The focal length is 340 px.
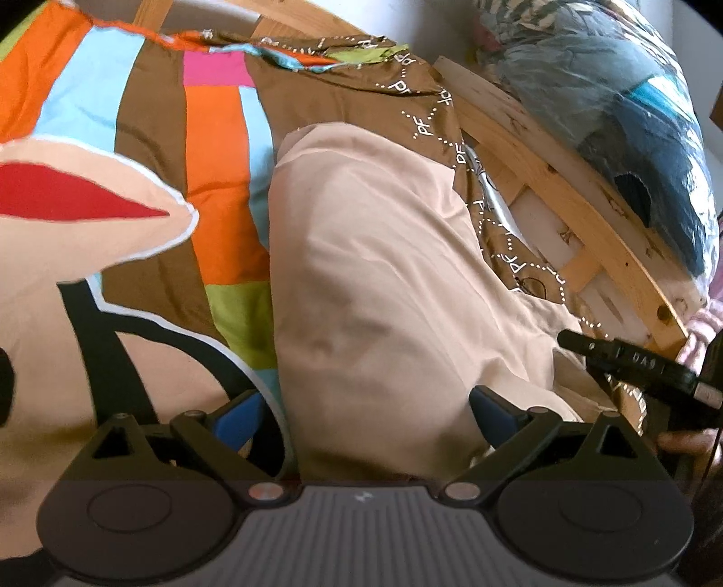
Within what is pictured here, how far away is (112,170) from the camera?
0.17 m

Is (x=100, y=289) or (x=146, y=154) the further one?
(x=146, y=154)

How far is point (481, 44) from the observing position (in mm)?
471

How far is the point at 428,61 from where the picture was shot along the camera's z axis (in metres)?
0.59

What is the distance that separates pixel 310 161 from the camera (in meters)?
0.21

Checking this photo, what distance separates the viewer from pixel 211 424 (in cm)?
9.5

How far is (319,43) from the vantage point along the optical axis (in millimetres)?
384

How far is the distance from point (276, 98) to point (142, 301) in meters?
0.29

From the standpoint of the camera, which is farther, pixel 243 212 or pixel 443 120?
pixel 443 120

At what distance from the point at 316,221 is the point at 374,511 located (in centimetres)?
14.8

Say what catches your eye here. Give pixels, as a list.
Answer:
- beige garment (384,279)

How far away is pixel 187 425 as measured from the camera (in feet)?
0.27

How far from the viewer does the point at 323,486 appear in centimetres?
6.0

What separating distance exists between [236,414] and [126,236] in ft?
0.47

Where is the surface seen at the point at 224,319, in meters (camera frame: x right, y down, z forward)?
(-0.081, 0.005, 0.180)

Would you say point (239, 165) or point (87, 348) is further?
point (239, 165)

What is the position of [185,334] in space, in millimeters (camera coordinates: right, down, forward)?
(-92, 12, 154)

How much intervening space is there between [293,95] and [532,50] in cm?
38.6
